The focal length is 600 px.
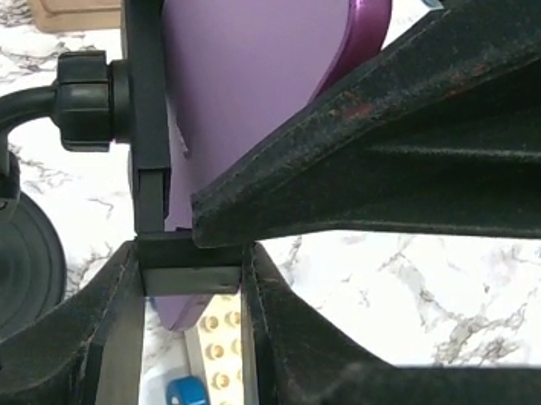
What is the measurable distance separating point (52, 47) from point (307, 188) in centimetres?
31.1

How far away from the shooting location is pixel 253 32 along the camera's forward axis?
116 millimetres

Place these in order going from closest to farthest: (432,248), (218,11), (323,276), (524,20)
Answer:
(524,20)
(218,11)
(323,276)
(432,248)

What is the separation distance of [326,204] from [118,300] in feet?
0.139

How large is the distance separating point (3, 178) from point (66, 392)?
144mm

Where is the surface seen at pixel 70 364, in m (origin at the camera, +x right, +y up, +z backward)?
(-0.025, -0.020, -0.074)

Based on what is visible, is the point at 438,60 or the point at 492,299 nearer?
the point at 438,60

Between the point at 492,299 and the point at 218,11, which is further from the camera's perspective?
the point at 492,299

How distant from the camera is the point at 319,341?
8.7 cm

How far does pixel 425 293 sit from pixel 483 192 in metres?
0.363

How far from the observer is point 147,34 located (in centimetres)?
14.8

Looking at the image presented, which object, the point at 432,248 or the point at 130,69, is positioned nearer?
the point at 130,69

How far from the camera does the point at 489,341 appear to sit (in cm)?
49.1

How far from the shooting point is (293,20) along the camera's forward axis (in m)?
0.103

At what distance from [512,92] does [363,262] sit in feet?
1.159

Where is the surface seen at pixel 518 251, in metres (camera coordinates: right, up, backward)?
(0.217, -0.043, -0.544)

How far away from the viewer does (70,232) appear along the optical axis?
33.8cm

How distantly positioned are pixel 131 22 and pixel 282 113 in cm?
6.1

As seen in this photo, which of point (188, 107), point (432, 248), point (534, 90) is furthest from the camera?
point (432, 248)

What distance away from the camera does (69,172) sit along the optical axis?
0.347 m

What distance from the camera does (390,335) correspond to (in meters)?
0.440

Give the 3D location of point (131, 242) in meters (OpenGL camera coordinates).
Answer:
(-0.032, -0.009, -0.138)

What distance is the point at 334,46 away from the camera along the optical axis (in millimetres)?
95
